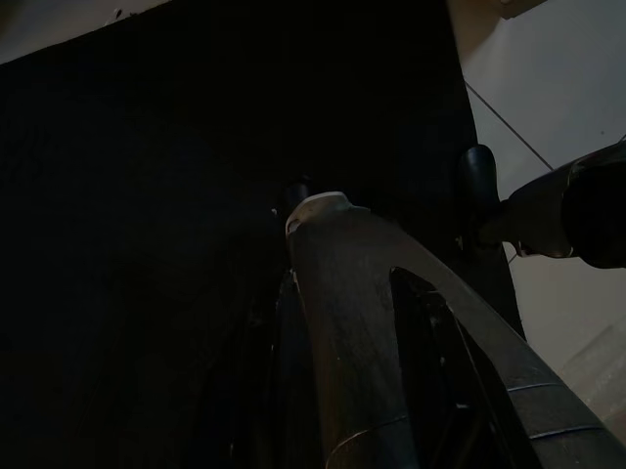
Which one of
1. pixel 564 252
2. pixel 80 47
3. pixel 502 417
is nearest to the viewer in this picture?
pixel 502 417

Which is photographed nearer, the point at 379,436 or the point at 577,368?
the point at 379,436

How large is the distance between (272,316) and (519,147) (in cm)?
67.5

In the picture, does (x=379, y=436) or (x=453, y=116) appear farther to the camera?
(x=453, y=116)

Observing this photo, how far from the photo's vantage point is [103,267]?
1.957ft

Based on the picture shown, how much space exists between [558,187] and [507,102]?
317 millimetres

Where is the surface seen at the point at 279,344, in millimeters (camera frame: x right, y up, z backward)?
(-7, -23, -83)

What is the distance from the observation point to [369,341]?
12.8 centimetres

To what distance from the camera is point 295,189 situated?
0.561 m

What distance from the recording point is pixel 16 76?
1.799 ft

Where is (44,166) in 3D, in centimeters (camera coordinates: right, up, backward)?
(-39.2, 10.1, -56.8)

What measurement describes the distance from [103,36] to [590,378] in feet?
3.340

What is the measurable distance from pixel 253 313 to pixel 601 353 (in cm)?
87.5

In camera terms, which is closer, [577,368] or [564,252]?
[564,252]

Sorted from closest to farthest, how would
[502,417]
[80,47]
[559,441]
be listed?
1. [502,417]
2. [559,441]
3. [80,47]

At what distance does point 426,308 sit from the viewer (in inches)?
3.55

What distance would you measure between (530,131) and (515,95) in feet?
0.211

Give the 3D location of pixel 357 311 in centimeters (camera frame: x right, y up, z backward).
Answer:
(1.6, -2.7, -14.1)

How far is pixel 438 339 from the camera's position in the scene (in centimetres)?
8.1

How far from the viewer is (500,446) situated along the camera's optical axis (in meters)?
0.063

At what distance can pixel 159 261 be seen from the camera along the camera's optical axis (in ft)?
1.987

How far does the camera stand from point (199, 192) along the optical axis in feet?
1.946
